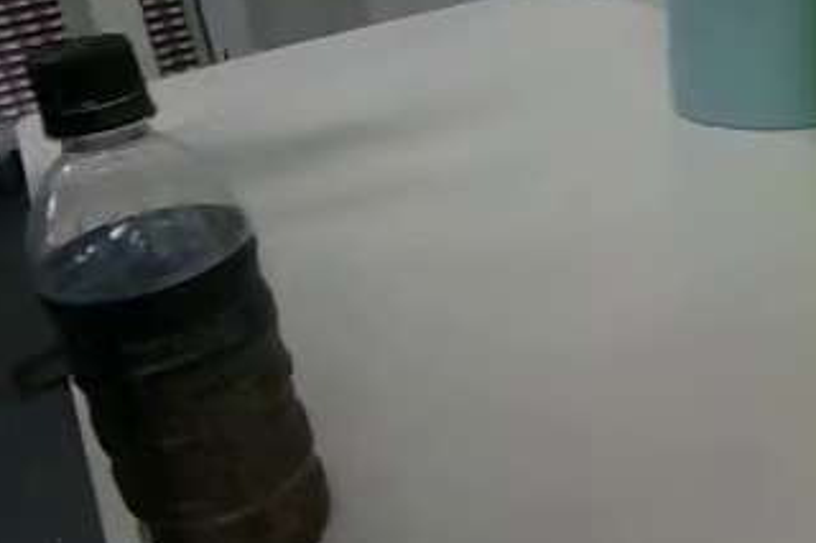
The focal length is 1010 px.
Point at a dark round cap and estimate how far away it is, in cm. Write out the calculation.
Position in the image: (85, 85)
Edges: (38, 99), (138, 70)
Span in the image = sqrt((138 - 38)**2 + (99 - 70)**2) = 104 px
Physical span ~ 2.8 cm
Distance = focal length * physical span / span in the image = 1010 * 2.8 / 104 = 27.2 cm
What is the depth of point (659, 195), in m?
0.588
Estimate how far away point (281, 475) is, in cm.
33.9
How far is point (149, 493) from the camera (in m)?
0.325
